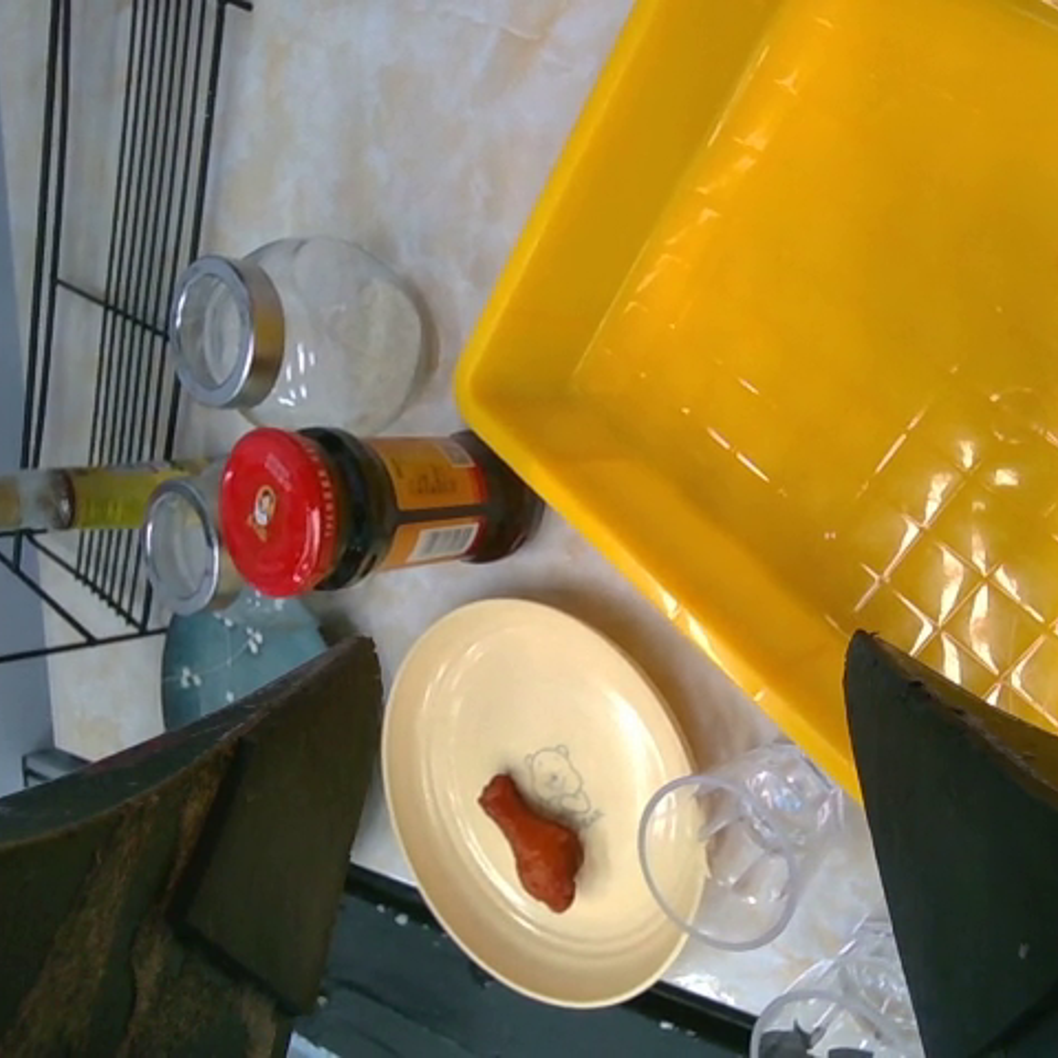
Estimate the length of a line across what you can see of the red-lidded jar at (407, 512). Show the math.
Physical size ≈ 14.2 cm
Edge pixels: (221, 512), (541, 512)
Size in pixels = 541 − 221 = 320 px
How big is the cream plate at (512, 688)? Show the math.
Physical size ≈ 19.5 cm
Edge pixels: (524, 992), (544, 607)
Size in pixels = √((544 − 524)² + (992 − 607)²) = 386 px
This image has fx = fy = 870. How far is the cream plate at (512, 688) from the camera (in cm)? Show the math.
Depth = focal length × physical size / size in pixels = 870 × 19.5 / 386 = 44.0 cm
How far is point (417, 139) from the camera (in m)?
0.452
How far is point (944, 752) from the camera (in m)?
0.102
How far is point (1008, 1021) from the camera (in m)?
0.086
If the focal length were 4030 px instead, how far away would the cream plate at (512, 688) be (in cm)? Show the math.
Depth = focal length × physical size / size in pixels = 4030 × 19.5 / 386 = 203.6 cm
